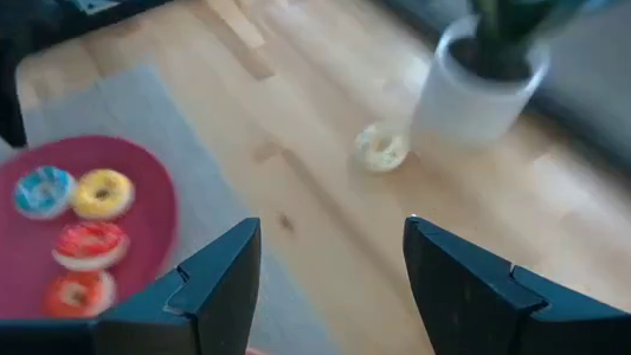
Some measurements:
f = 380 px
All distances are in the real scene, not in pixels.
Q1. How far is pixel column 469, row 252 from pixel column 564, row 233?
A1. Approximately 317 millimeters.

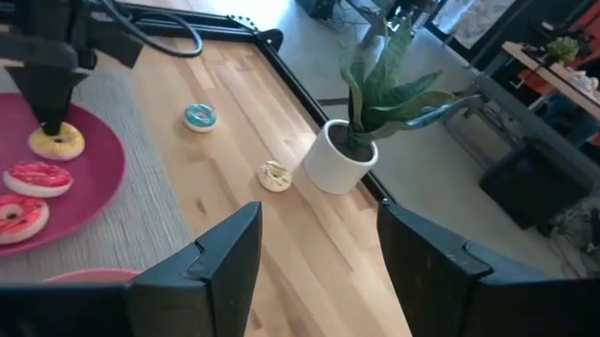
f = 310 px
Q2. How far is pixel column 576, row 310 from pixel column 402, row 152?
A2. Approximately 2312 millimeters.

